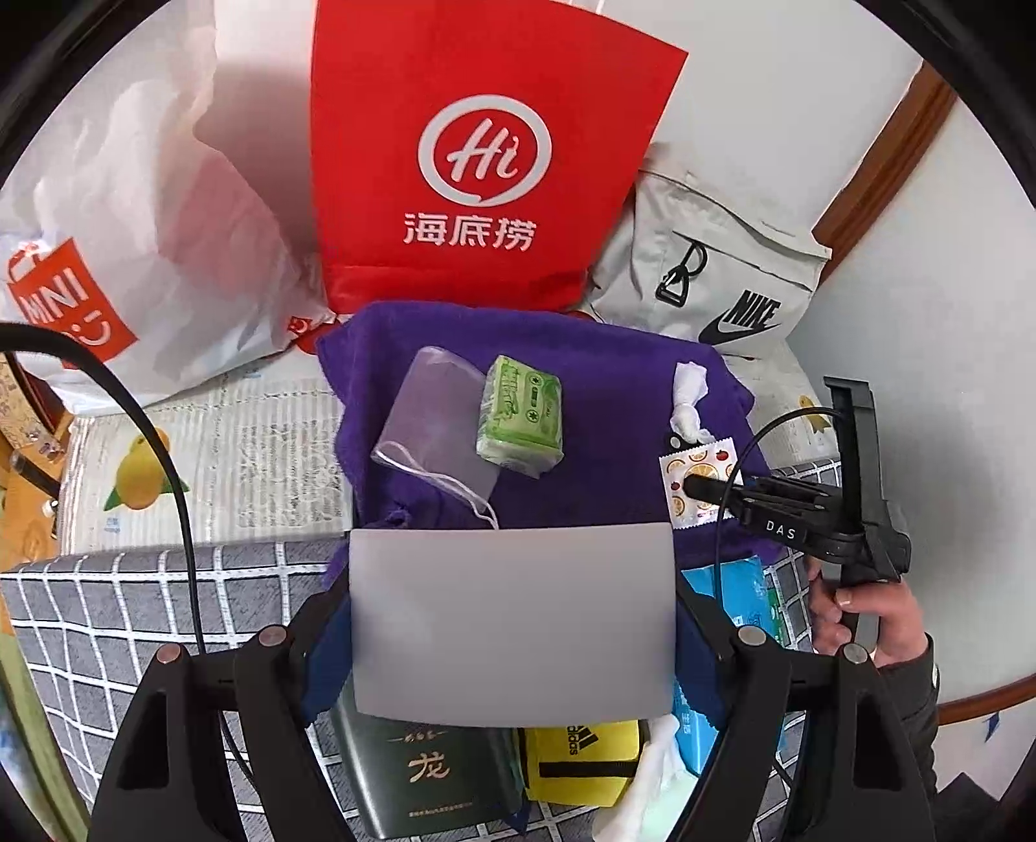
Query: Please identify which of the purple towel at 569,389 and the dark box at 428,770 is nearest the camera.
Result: dark box
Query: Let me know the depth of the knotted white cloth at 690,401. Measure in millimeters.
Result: 337
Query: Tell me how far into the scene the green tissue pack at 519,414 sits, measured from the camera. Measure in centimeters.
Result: 25.7
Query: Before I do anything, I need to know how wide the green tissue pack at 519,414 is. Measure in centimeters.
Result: 5.8
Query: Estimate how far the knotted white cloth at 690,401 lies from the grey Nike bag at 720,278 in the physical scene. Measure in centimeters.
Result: 12.5
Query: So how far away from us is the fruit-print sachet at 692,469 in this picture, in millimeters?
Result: 312
